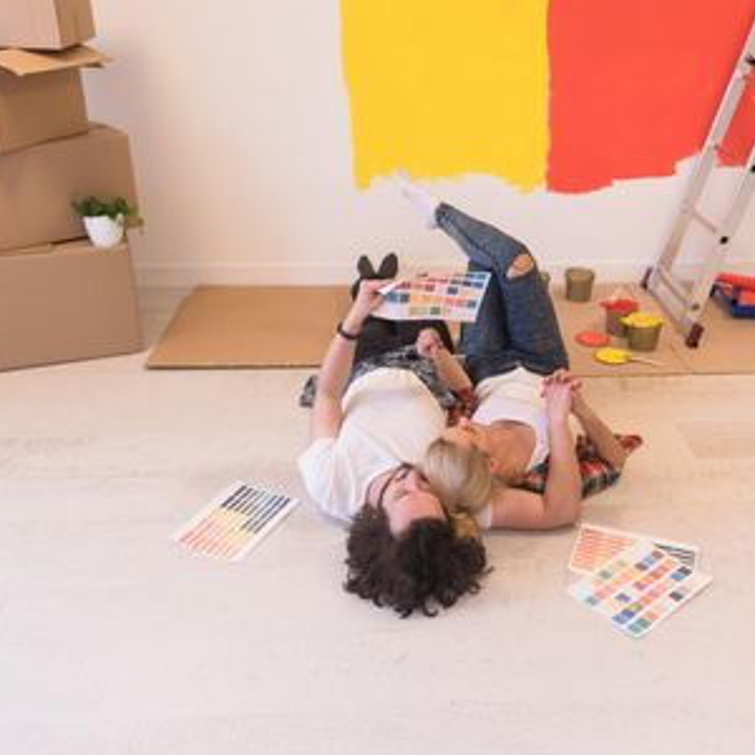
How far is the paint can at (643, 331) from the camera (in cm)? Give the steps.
Opposite edges: (643, 311), (644, 352)
Actual span ≈ 12.4 cm
Span in the image = sqrt((644 - 643)^2 + (352 - 311)^2) = 41 px
Focal length ≈ 890 px
Depth = focal length * actual span / span in the image = 890 * 12.4 / 41 = 269.2 cm
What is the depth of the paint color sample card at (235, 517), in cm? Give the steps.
Opposite edges: (176, 542), (296, 501)
Actual span ≈ 27.0 cm
Span in the image = sqrt((296 - 176)^2 + (542 - 501)^2) = 127 px
Depth = focal length * actual span / span in the image = 890 * 27.0 / 127 = 189.2 cm
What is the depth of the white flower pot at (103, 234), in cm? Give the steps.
Opposite edges: (85, 229), (124, 229)
Actual span ≈ 11.3 cm
Span in the image = 124 - 85 = 39 px
Depth = focal length * actual span / span in the image = 890 * 11.3 / 39 = 257.9 cm
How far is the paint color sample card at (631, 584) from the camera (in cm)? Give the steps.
Opposite edges: (570, 592), (709, 576)
Actual span ≈ 26.7 cm
Span in the image = sqrt((709 - 570)^2 + (592 - 576)^2) = 140 px
Depth = focal length * actual span / span in the image = 890 * 26.7 / 140 = 169.7 cm
